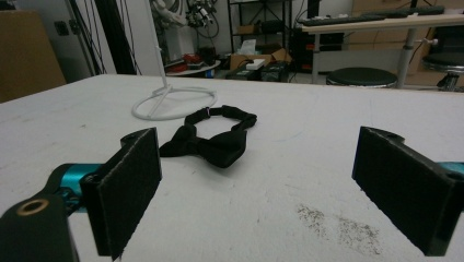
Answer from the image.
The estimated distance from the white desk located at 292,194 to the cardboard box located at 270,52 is 283.4 centimeters.
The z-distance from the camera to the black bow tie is 21.5 centimeters.
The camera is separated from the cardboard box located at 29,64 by 168.1 centimeters.
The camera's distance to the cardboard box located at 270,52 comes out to 281.3 centimeters.
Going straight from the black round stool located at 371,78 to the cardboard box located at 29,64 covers 219.0 centimeters.
